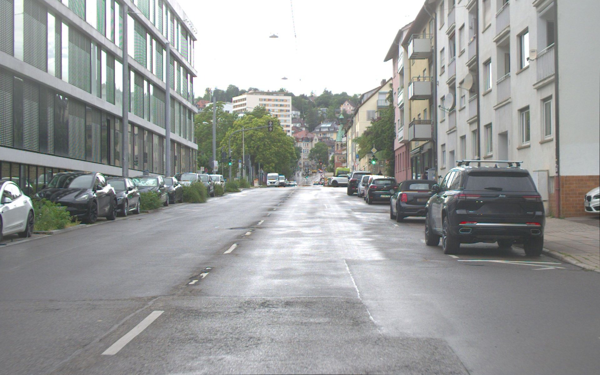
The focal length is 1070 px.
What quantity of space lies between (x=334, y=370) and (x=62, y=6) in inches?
1651

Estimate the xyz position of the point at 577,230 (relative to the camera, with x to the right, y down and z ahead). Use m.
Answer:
(7.52, 1.24, 28.82)

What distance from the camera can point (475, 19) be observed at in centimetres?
5279

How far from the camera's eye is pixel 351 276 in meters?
17.4

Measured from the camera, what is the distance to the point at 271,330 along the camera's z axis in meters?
11.4

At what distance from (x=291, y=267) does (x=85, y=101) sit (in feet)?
120

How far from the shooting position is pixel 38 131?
1795 inches

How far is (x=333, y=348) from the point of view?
33.4 ft

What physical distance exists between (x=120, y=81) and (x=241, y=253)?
141 feet

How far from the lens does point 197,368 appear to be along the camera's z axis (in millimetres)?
9146

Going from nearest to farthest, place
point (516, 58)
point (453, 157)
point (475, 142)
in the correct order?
point (516, 58) → point (475, 142) → point (453, 157)

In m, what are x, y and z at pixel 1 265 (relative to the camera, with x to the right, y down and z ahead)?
(-5.54, 1.51, 19.96)

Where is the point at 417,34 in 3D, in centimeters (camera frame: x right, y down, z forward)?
(873, -1076, 7799)

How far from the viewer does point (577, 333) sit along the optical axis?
37.8 ft

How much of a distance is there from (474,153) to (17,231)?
111 feet

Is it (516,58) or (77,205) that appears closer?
(77,205)

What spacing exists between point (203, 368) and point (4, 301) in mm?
6074

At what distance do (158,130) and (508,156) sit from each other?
39391mm

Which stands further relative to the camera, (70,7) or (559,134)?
(70,7)

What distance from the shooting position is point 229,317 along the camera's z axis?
40.6 feet

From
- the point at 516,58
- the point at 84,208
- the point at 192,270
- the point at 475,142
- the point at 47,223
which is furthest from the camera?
the point at 475,142

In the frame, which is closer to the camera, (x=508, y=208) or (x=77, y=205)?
(x=508, y=208)

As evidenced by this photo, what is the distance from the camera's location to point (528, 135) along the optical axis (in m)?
39.3
